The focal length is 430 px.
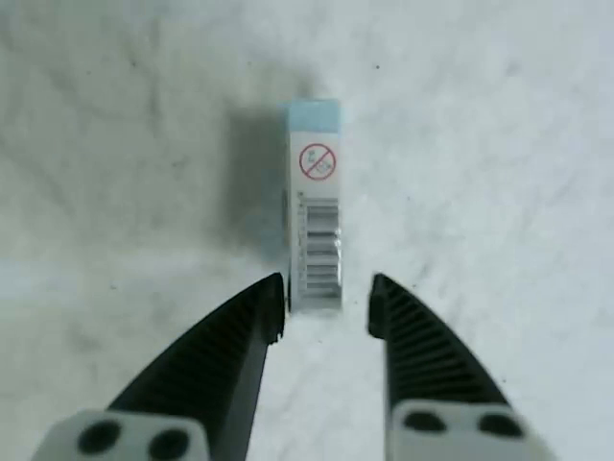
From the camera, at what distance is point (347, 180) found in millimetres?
190

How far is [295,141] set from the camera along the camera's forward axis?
135mm

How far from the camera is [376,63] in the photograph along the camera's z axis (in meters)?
0.181

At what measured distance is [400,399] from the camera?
85mm

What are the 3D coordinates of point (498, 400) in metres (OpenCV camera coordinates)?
(0.034, 0.032, 0.083)

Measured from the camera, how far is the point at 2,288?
0.517 feet

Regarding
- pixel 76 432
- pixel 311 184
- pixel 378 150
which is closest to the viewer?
pixel 76 432

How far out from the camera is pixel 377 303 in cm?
12.4

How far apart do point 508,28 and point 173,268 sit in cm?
17.9

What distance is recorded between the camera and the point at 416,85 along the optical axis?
7.40 inches

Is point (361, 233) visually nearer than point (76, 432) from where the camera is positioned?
No

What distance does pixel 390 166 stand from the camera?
7.63 inches

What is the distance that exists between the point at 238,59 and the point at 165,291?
0.313 feet

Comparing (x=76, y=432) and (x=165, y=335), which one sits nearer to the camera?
(x=76, y=432)

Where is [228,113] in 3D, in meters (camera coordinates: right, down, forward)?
(-0.034, -0.045, 0.168)

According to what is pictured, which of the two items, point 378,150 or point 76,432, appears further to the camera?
point 378,150

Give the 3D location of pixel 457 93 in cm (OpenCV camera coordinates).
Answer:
(6.3, -6.1, 19.4)

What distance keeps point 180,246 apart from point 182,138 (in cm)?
4.2

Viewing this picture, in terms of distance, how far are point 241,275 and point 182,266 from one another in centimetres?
2.4

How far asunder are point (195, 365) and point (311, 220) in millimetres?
57

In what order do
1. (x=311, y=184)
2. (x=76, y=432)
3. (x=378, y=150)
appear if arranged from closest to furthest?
(x=76, y=432) < (x=311, y=184) < (x=378, y=150)

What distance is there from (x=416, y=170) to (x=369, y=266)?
49 millimetres

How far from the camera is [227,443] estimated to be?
0.281 ft
